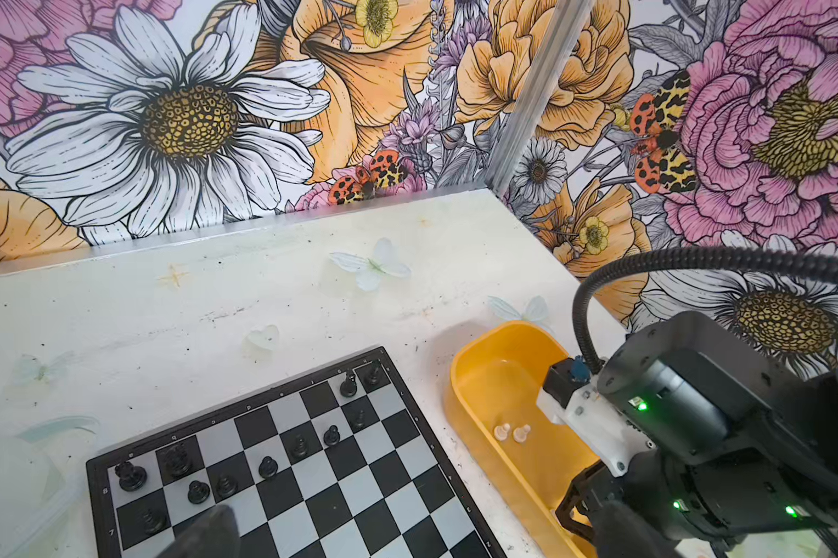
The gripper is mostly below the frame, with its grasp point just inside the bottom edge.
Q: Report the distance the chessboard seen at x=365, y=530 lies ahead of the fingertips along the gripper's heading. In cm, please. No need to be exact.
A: about 15 cm
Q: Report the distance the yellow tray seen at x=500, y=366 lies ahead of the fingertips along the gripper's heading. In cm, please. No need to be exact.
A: about 35 cm
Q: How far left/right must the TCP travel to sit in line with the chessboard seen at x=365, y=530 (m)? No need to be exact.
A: left: 0.05 m
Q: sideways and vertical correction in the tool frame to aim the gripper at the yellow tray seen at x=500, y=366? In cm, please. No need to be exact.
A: right: 11 cm / down: 19 cm
